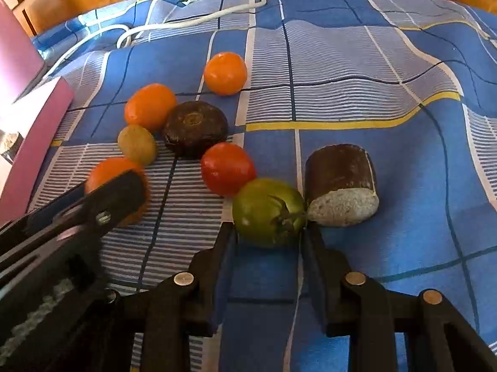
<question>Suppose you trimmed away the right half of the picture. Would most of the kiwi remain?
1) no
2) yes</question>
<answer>2) yes</answer>
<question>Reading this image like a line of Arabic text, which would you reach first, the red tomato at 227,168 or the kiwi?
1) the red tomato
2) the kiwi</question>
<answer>1) the red tomato</answer>
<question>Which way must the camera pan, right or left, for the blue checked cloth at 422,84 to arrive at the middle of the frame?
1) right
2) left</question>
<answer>1) right</answer>
